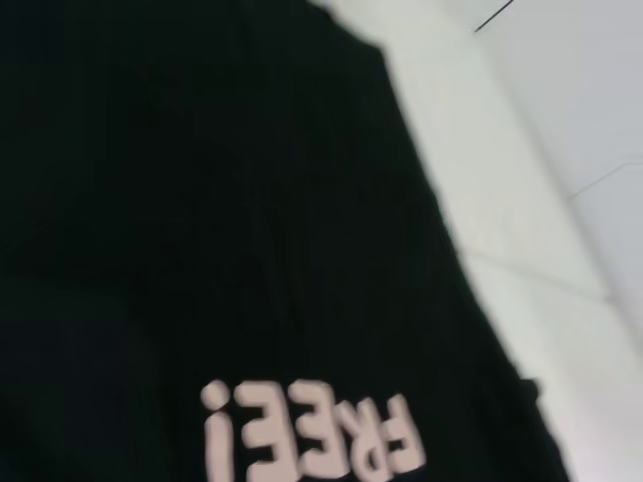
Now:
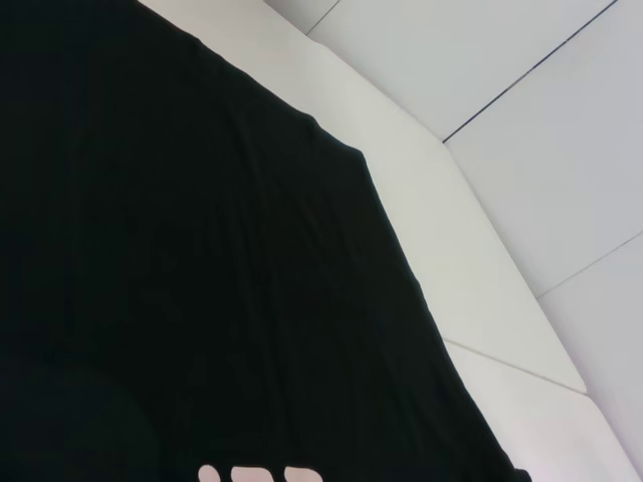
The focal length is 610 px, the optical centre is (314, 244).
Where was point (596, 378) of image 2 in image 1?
[619, 281]
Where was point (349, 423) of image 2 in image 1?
[357, 330]
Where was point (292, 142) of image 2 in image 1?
[306, 35]
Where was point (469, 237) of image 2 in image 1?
[496, 137]
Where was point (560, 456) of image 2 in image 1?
[574, 359]
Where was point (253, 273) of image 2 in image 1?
[261, 180]
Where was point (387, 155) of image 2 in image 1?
[411, 48]
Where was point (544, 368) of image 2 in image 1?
[565, 272]
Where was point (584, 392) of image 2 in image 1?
[604, 296]
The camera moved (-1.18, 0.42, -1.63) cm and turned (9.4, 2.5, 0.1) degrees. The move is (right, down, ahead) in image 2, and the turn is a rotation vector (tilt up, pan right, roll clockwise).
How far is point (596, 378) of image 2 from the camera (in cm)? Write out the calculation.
Same point in image 1: (619, 281)
Lens distortion: small
Without the rotation = (619, 281) rotated by (-9.4, -2.5, -0.1) degrees = (593, 381)
Shift in x = 593 - 596 = -3 px, too small to triangulate
Depth ~ 92.8 cm
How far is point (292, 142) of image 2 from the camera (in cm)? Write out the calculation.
Same point in image 1: (306, 35)
Lens distortion: small
Without the rotation = (306, 35) rotated by (-9.4, -2.5, -0.1) degrees = (280, 142)
Shift in x = 280 - 292 = -12 px
Pixels from centre = 280 - 314 = -34 px
Depth = (focal length * move right - pixels from centre * move ahead) / shift = (610 * (-1.18) - (-34) * (-1.63)) / (-12) = (-719.8 - 55.42) / (-12) = -775.22 / (-12) = 64.6 cm
